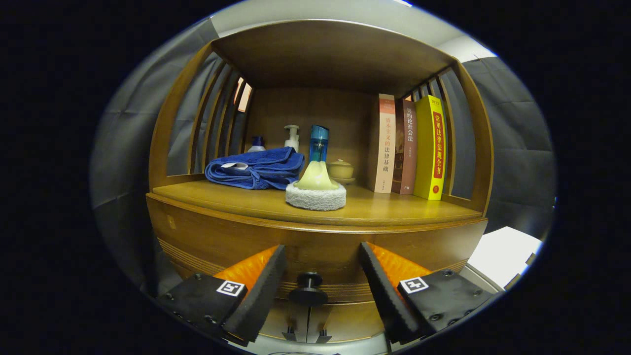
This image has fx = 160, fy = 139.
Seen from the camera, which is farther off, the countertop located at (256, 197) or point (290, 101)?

Point (290, 101) is further away.

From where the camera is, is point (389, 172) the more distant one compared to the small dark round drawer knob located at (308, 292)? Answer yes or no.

yes

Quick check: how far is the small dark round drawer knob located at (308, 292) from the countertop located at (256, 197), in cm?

Roughly 16.3 cm in a straight line.

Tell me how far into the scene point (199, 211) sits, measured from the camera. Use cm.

Maybe 15.1 cm.

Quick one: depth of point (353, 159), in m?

0.528 m.

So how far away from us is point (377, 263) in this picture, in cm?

Maybe 10.2 cm.

